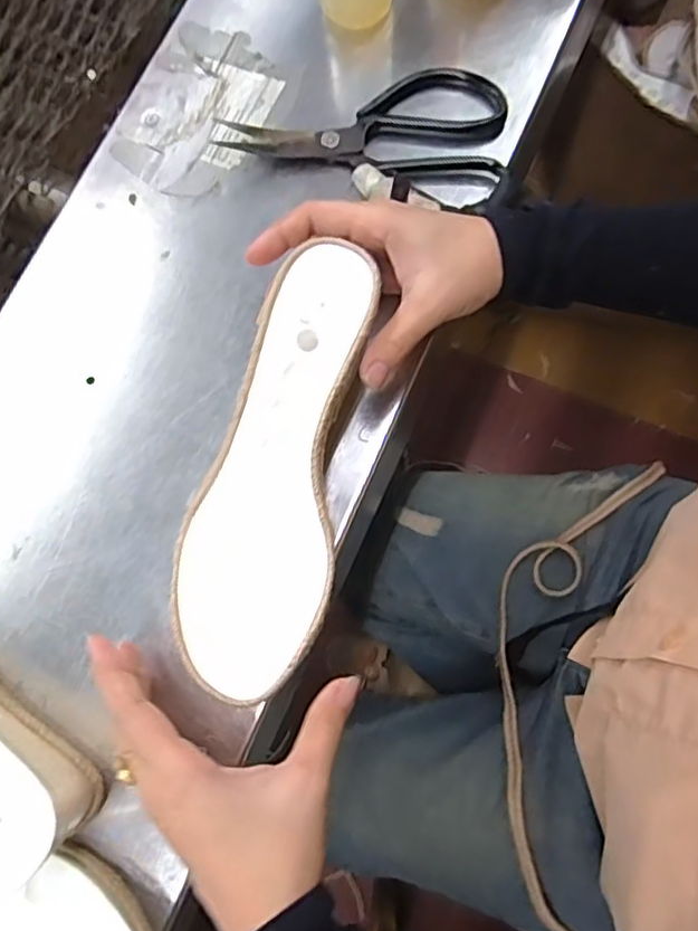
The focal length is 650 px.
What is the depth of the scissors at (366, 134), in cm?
43.2
